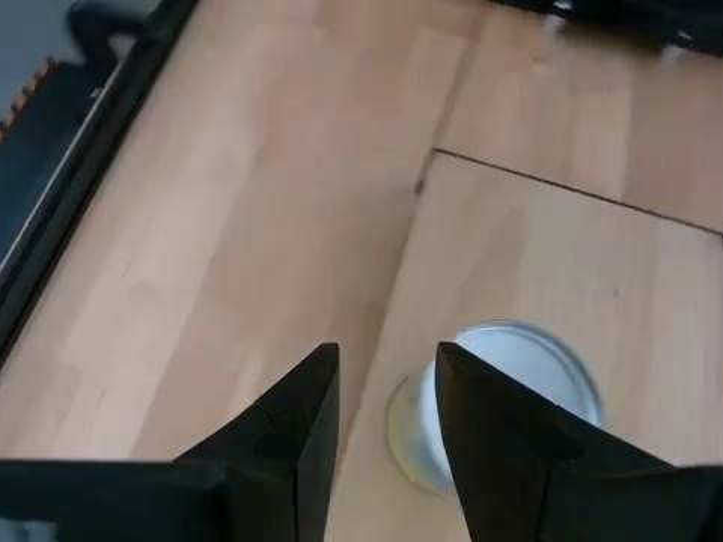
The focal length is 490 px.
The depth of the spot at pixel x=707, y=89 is 0.434 metres.
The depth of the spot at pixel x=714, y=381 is 0.291 metres.
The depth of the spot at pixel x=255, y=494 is 0.041 metres.
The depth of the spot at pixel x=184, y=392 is 0.309 metres.
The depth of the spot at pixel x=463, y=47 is 0.431 metres.
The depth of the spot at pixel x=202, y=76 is 0.397 metres.
